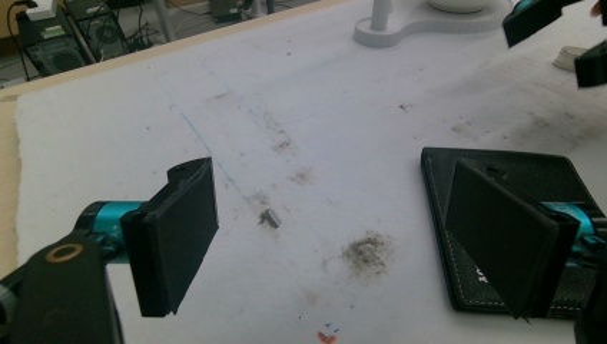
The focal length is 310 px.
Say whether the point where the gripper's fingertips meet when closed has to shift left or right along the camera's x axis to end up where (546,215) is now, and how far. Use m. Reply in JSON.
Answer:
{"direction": "right", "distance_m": 0.044}

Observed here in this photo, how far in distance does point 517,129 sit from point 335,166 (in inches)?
6.52

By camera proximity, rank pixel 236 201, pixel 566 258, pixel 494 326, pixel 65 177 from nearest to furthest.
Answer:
pixel 566 258 → pixel 494 326 → pixel 236 201 → pixel 65 177

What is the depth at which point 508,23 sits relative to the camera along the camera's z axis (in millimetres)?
254

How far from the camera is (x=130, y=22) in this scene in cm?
192.9

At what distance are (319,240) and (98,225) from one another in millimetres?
137

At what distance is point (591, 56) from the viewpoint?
0.632 feet

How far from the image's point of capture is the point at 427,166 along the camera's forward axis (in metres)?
0.22

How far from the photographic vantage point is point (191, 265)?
0.08 m

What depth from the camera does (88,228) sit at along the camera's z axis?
7.7 cm

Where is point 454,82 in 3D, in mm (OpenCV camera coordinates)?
(156, -93, 320)

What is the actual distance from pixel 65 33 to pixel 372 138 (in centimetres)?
138.7

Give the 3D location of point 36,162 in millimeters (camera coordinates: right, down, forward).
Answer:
(-218, -8, 252)

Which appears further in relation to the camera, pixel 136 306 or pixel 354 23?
pixel 354 23

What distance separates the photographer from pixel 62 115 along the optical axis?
297 mm

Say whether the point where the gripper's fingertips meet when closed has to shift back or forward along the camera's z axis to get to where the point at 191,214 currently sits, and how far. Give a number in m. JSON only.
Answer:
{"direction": "back", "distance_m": 0.029}

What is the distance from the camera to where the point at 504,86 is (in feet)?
1.03

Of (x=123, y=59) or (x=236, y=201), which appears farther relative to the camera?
(x=123, y=59)

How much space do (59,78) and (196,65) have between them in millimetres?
178

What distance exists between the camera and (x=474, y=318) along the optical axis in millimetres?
162

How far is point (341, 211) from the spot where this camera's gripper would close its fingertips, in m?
0.10

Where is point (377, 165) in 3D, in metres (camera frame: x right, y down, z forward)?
(0.057, -0.005, 0.241)

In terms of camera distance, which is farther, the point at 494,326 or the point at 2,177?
the point at 2,177

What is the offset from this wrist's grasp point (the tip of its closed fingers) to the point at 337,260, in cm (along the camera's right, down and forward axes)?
(1.1, 4.6, 7.4)

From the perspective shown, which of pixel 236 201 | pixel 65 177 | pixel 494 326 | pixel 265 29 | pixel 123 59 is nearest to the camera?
pixel 494 326

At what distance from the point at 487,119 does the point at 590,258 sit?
0.24m

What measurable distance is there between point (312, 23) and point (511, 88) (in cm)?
26.1
